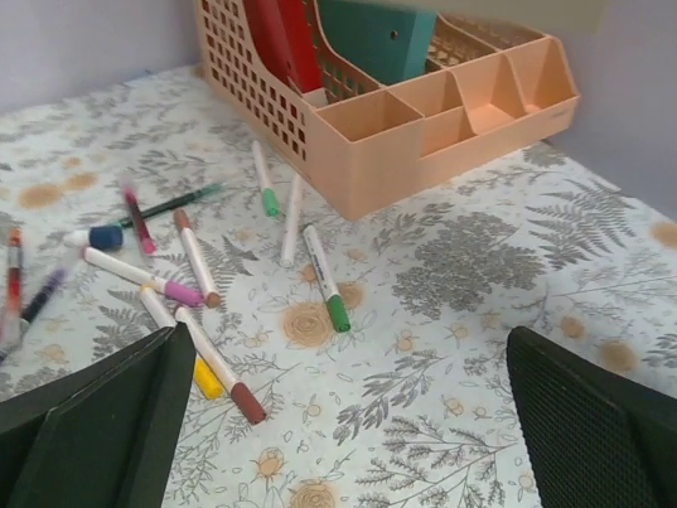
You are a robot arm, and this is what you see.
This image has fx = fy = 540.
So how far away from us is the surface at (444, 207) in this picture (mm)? Depth: 542 mm.
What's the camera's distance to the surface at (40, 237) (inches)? Close to 19.7 in.
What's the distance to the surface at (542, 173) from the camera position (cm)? Estimated at 58.7 cm.
